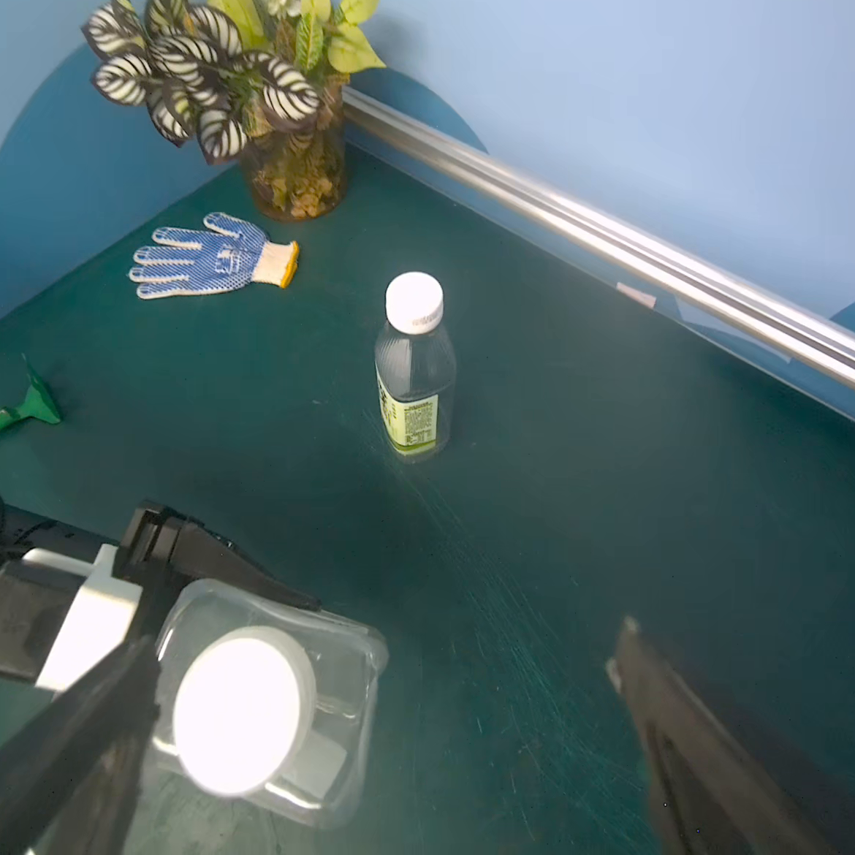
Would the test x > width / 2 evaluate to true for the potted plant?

No

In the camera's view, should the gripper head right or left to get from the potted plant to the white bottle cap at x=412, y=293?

Right

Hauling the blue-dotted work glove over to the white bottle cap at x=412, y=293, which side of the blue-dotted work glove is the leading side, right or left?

Right

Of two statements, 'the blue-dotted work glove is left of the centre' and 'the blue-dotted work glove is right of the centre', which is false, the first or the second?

The second

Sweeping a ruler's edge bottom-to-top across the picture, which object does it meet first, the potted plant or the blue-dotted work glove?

The blue-dotted work glove

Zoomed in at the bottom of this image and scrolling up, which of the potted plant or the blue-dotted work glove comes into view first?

The blue-dotted work glove

